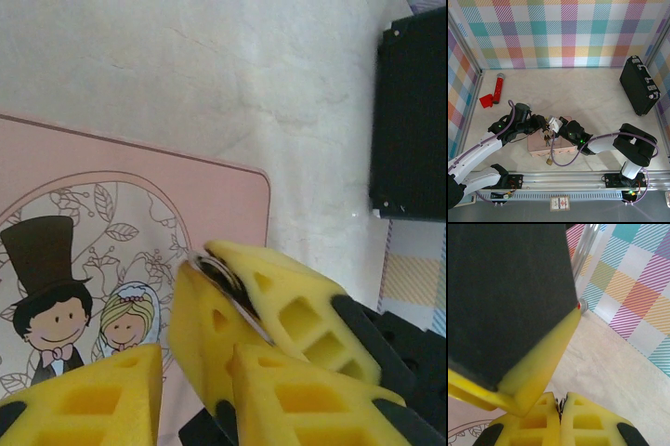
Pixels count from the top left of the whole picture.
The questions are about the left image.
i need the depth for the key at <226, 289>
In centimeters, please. approx. 10.0 centimeters
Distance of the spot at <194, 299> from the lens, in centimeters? approx. 10.2 centimeters
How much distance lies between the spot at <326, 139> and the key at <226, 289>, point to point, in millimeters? approx. 425 millimeters
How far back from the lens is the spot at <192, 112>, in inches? approx. 12.0 inches
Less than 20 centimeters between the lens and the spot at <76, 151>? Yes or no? yes
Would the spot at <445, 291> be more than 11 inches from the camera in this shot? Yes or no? yes
